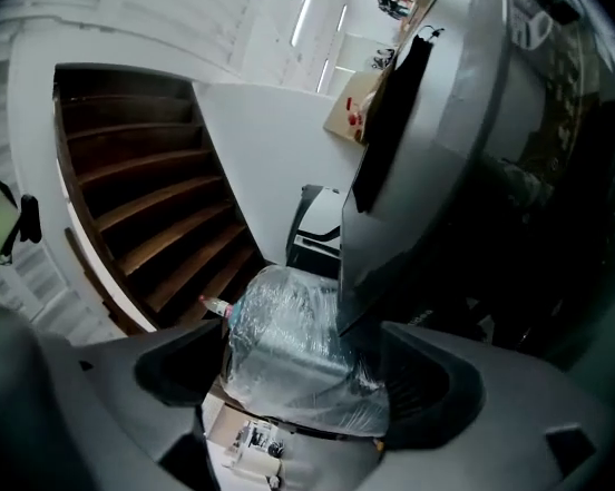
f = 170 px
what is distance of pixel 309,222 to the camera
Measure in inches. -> I'd estimate 42.7 in.
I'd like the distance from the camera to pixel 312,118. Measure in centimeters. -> 122.8 cm.
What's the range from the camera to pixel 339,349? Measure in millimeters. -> Maybe 464 mm.
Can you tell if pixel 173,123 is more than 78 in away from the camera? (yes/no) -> No.
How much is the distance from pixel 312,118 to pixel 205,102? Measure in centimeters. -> Close to 108.0 cm.
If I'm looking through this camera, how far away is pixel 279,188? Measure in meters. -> It's about 1.540 m away.
